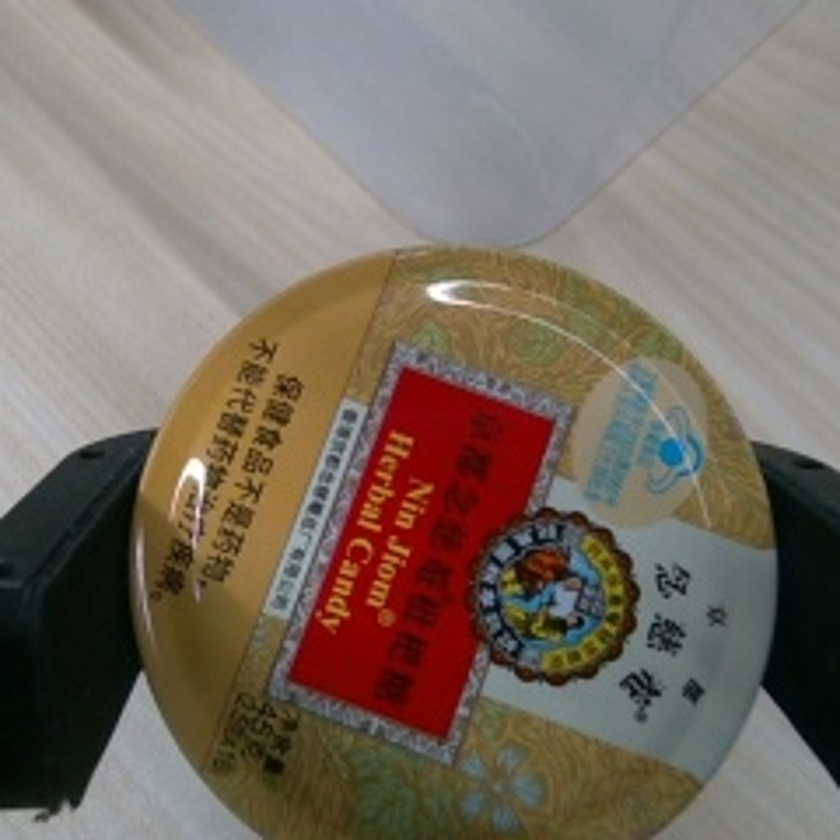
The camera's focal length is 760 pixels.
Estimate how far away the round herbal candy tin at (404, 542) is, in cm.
7.2
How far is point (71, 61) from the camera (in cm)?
19.7
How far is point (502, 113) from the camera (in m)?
0.197
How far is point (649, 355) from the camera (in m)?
0.073
